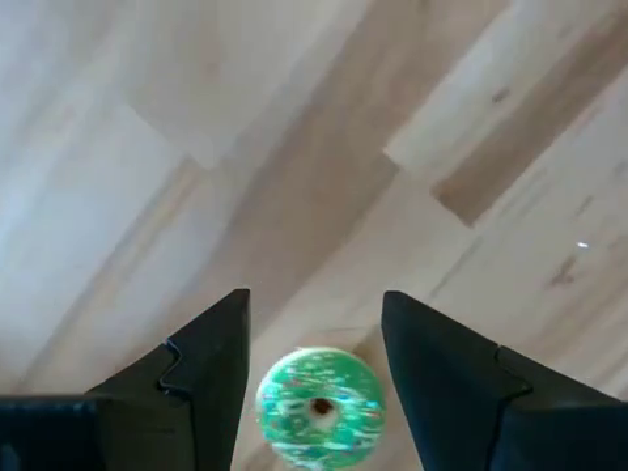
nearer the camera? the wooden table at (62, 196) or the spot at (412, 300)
The nearer one is the spot at (412, 300).
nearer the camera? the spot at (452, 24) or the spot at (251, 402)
The nearer one is the spot at (452, 24).
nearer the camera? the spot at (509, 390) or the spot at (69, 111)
The nearer one is the spot at (509, 390).
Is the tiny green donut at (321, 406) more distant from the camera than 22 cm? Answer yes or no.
No
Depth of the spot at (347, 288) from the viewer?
Around 16.5 cm.
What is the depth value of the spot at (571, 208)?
The spot at (571, 208) sits about 15.7 cm away.
